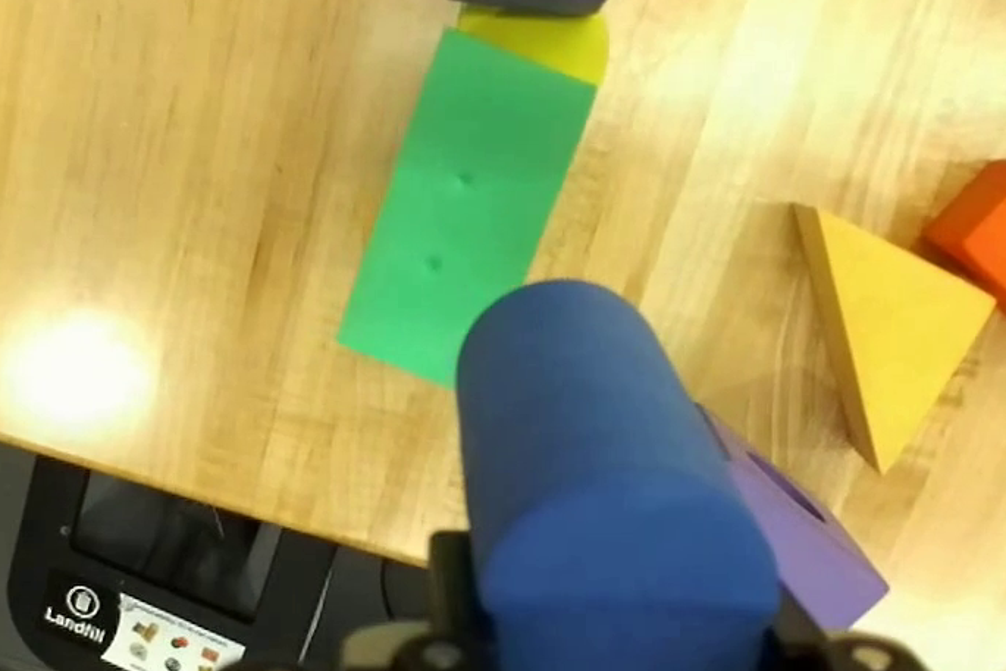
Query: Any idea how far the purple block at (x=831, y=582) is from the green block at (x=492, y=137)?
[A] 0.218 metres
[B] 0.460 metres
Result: [A]
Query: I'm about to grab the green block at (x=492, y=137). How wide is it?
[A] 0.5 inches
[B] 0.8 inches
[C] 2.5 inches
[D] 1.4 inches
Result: [D]
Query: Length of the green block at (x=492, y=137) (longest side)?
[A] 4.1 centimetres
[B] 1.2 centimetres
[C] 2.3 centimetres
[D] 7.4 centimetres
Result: [D]
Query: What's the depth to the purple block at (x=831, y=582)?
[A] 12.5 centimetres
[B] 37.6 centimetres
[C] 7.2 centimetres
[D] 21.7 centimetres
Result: [B]
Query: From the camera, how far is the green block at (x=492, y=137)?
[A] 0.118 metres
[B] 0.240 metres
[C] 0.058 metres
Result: [B]
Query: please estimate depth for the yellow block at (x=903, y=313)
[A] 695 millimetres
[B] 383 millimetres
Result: [B]
